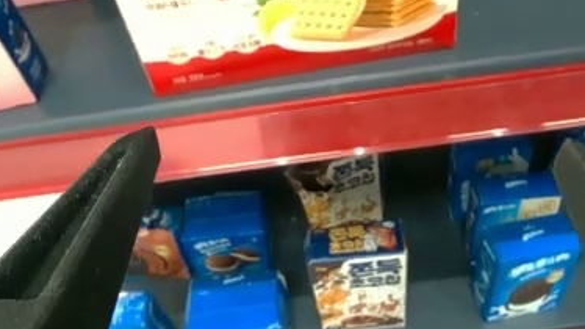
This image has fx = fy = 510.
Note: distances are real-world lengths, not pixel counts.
The estimated distance from the spot at pixel [158, 306] to the spot at pixel [365, 212] is 29.3 centimetres.
The spot at pixel [365, 212] appears at a camera distance of 70.9 centimetres.
Of the spot at pixel [429, 137] and the spot at pixel [158, 306], the one with the larger depth is the spot at pixel [158, 306].
In this image, the depth of the spot at pixel [445, 216] is roughly 74.7 centimetres.
